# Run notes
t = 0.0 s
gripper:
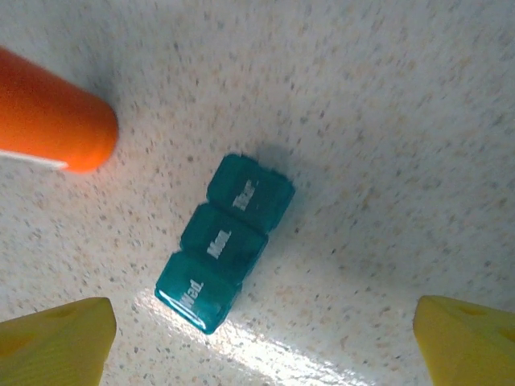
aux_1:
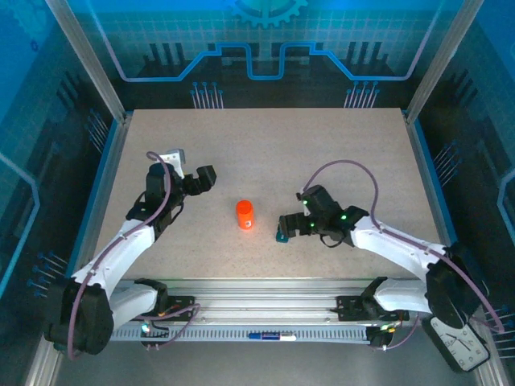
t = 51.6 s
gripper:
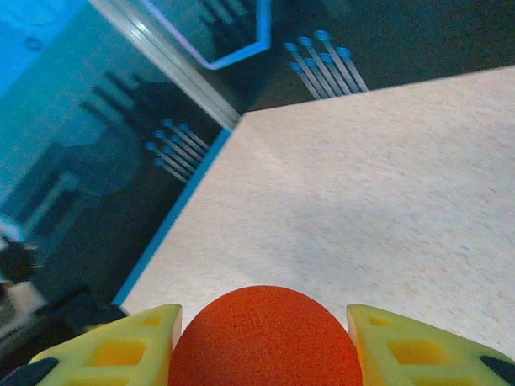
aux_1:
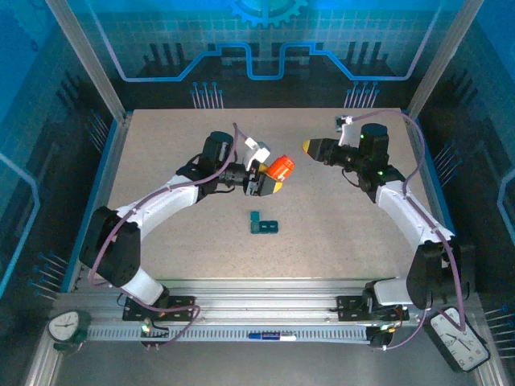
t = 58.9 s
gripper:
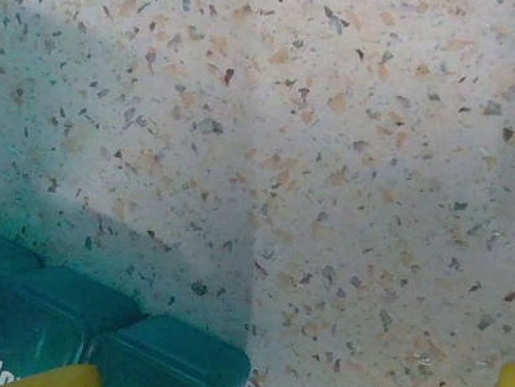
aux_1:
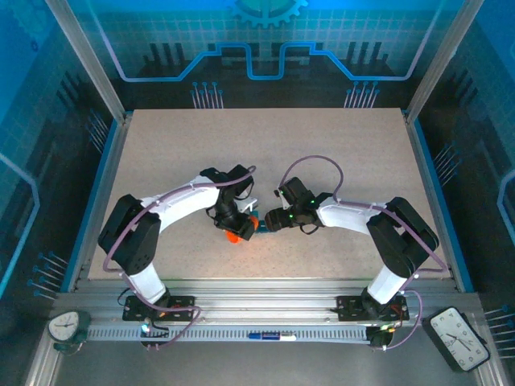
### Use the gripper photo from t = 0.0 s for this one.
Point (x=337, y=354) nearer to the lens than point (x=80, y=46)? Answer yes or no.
yes

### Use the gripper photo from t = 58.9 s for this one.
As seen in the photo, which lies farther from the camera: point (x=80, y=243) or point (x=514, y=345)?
point (x=80, y=243)

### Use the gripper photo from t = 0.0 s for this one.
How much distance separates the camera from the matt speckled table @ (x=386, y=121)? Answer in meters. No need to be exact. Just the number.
0.16

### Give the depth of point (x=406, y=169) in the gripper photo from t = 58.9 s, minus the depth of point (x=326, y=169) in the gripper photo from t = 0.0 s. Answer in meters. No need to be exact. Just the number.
-0.07

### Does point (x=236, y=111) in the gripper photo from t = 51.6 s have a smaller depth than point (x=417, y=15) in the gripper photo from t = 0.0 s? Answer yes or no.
no

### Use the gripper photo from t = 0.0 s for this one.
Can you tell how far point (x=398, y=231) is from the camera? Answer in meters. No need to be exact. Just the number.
0.16

